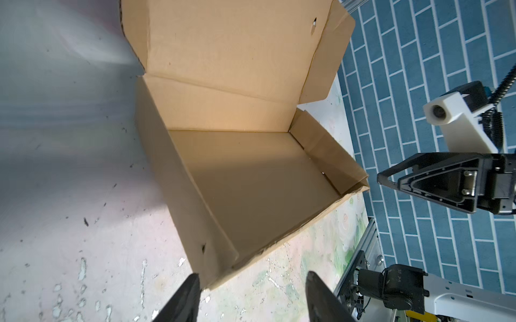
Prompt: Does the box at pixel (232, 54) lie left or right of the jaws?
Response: Left

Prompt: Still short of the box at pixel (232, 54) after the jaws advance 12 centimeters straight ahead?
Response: Yes

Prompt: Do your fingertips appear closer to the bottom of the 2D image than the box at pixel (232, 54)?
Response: Yes

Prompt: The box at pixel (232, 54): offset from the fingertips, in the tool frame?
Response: Left by 2.1 centimeters, up by 10.6 centimeters, forward by 15.7 centimeters

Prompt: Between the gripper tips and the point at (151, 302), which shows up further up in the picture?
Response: The gripper tips

